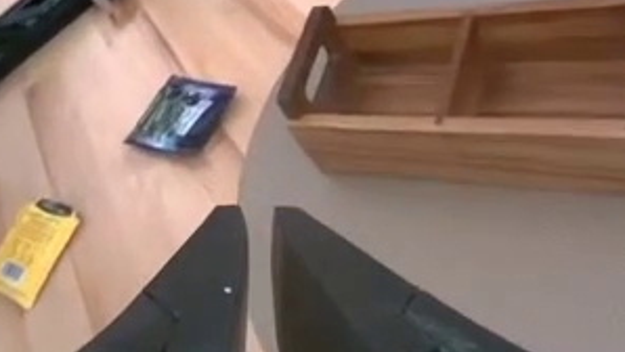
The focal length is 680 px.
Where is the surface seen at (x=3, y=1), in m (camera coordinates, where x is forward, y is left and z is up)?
(0.704, 0.345, 0.195)

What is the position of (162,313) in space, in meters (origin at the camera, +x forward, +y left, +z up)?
(0.069, 0.015, -0.014)

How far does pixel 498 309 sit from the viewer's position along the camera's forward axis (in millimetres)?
323

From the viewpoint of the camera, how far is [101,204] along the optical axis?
468mm

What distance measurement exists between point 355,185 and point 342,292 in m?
0.311

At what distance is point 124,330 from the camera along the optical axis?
6.5cm

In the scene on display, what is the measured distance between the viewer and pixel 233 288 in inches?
3.01

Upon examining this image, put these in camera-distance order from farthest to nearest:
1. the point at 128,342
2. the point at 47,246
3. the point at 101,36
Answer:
the point at 101,36 > the point at 47,246 > the point at 128,342

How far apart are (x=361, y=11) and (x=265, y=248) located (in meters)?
0.177

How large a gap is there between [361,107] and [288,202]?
69mm

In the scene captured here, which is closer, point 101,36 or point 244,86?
point 244,86

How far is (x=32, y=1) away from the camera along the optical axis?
63.3 cm

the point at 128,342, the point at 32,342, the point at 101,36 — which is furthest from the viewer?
the point at 101,36

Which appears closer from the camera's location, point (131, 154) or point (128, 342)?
point (128, 342)

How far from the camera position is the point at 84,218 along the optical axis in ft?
1.531

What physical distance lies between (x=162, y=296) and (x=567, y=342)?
26.7 centimetres

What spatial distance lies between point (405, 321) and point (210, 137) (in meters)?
0.394

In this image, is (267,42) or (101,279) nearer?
(101,279)

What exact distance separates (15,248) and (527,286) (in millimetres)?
343

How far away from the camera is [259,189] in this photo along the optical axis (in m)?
0.415

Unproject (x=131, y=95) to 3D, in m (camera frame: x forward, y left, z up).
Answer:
(0.519, 0.143, 0.063)

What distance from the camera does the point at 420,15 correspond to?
1.210 feet

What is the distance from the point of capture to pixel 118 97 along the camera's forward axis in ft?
1.724
